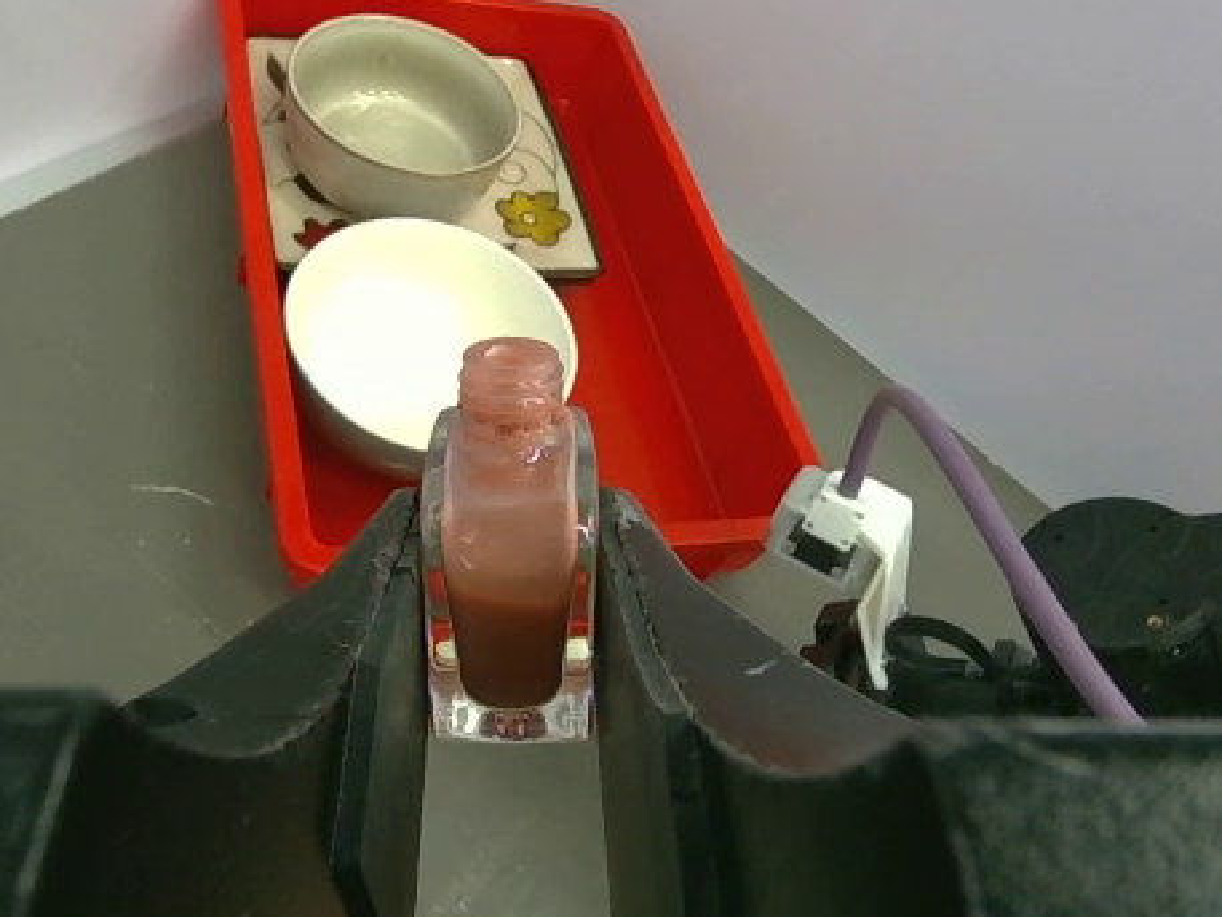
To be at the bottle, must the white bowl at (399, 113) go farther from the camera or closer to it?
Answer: closer
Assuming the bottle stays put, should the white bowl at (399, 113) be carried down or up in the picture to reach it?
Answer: down
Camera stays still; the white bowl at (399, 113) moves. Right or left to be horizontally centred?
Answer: right
